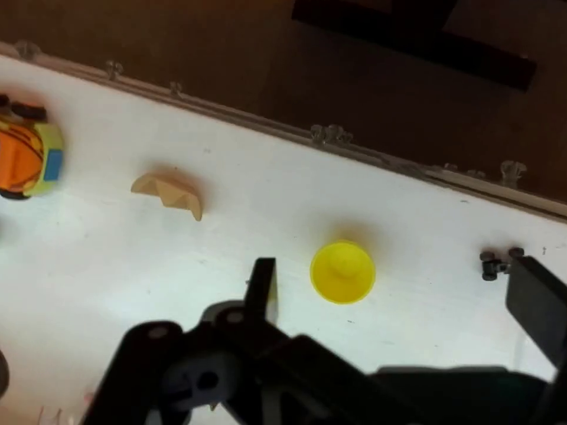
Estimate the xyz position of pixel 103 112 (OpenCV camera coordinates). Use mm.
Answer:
(-177, -99, 443)

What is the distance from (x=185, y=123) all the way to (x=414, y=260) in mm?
255

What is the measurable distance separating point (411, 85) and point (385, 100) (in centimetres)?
7.0

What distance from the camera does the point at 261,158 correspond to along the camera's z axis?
415mm

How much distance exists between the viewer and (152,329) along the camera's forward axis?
0.109m

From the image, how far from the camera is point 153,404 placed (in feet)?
0.285

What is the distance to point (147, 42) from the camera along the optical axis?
1.180 metres

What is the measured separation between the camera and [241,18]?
1.107m

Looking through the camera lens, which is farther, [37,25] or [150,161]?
[37,25]

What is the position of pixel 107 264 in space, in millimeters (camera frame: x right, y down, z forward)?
(-188, 55, 478)

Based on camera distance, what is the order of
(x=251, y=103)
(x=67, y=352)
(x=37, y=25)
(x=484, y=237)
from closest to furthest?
(x=484, y=237) → (x=67, y=352) → (x=251, y=103) → (x=37, y=25)

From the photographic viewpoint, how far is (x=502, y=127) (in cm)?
100.4

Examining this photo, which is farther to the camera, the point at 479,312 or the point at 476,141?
the point at 476,141

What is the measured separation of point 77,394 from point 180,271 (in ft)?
0.691

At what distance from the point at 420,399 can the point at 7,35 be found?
154.2cm

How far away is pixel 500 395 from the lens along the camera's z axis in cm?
8.6

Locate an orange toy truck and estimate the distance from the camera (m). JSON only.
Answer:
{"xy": [4, 147], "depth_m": 0.409}

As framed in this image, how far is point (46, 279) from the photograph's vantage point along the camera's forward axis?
0.501 meters
